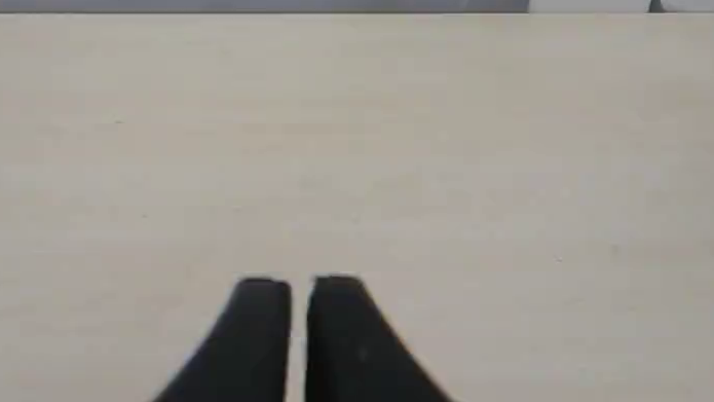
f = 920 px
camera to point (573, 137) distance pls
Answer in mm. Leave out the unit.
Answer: 564
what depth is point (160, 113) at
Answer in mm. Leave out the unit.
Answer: 545
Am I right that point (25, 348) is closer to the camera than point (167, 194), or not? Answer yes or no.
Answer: Yes
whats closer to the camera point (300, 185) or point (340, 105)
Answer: point (300, 185)
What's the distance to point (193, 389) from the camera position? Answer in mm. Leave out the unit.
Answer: 86
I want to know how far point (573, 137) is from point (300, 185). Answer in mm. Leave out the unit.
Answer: 178
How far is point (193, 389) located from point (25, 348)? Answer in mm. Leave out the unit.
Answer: 313
